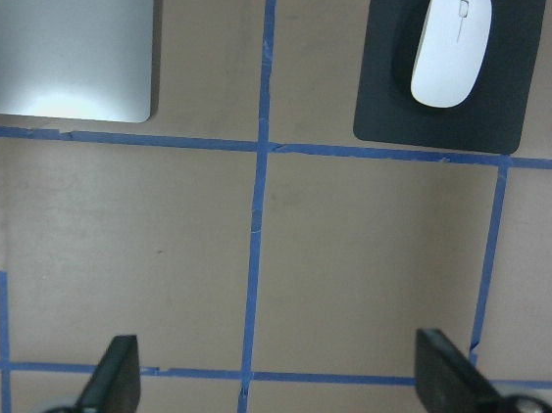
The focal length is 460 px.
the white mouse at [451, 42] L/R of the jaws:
right
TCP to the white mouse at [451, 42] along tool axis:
10.2 in
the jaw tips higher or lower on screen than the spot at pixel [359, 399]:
higher
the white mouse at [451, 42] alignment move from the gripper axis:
right 6.8 in; up 5.9 in
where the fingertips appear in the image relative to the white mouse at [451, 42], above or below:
below
